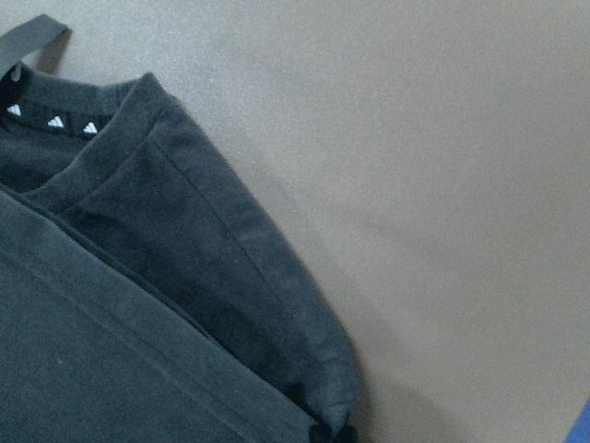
How far into the scene is pixel (349, 417), counting from the camera?
[a] 3.5 inches
[b] 6.2 inches
=> b
Range to pixel (179, 257)?
[a] 13.8 inches
[b] 6.9 inches
[c] 3.4 inches
[d] 27.6 inches
=> b
In this picture, how far from the camera is pixel (57, 60)?
[a] 7.7 inches
[b] 2.0 inches
[c] 3.2 inches
[d] 4.9 inches
=> a
Pixel (475, 174) is it farther from camera than pixel (64, 85)?
[a] Yes
[b] No
=> b
Camera distance of pixel (381, 226)?
[a] 3.7 inches
[b] 1.2 inches
[c] 6.5 inches
[d] 2.1 inches
=> c
